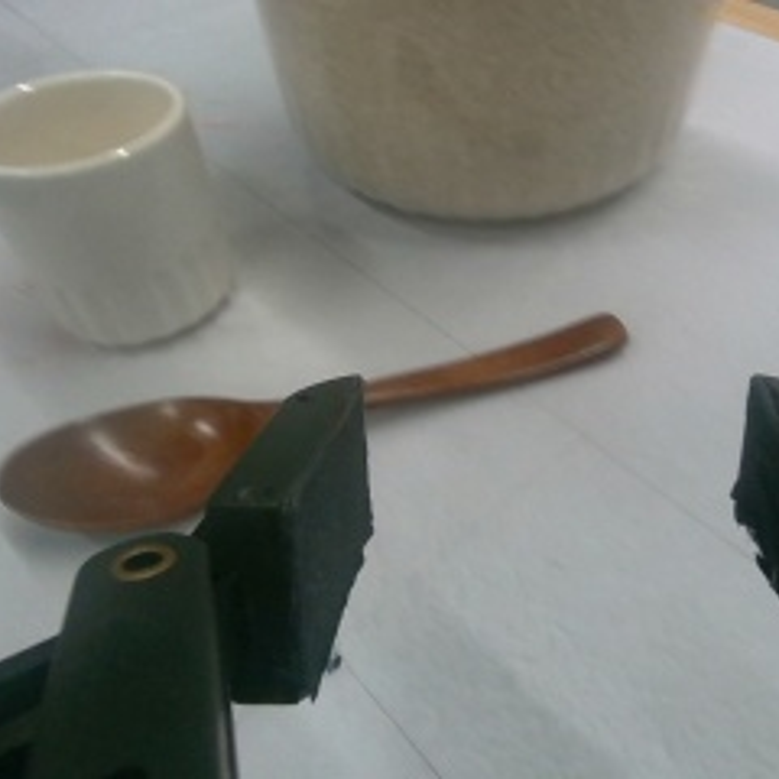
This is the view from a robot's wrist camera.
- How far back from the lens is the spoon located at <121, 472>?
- The depth is 18.8 centimeters.
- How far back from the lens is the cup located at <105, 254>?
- The depth is 20.5 centimeters.
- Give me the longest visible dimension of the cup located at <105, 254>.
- I'd say 8.7 centimeters.
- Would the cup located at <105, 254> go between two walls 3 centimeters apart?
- no
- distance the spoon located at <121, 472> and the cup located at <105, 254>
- ~6.5 centimeters
